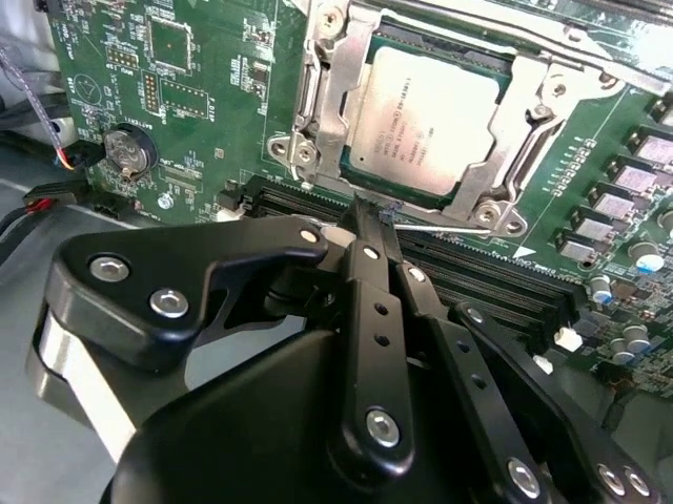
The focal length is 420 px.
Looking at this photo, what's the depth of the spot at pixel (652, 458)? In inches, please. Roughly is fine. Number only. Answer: 7
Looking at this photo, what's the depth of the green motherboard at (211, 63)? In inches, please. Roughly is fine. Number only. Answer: 6
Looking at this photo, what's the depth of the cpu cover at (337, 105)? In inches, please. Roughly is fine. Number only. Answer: 5
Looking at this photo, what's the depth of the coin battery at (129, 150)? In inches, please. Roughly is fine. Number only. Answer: 7
